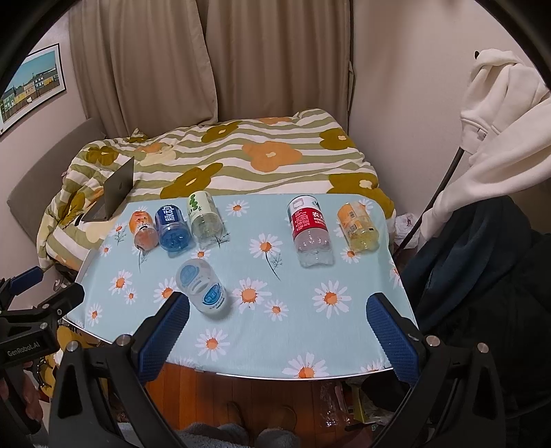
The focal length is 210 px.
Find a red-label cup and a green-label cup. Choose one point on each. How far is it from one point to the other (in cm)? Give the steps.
Red-label cup: pixel (310, 229), depth ≈ 35.5 cm
Green-label cup: pixel (205, 219), depth ≈ 39.2 cm
Difference across the image ≈ 19.5 cm
Depth difference = 39.2 − 35.5 = 3.7 cm
Distance = √(difference across the image² + depth difference²) = √(19.5² + 3.7²) = 19.8 cm
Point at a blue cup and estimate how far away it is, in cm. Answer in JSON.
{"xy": [172, 227], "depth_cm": 37.2}
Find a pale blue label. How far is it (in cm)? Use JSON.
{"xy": [189, 274], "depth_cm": 28.1}
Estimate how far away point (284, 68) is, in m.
1.17
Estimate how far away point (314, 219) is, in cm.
36.9
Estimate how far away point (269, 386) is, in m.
0.81
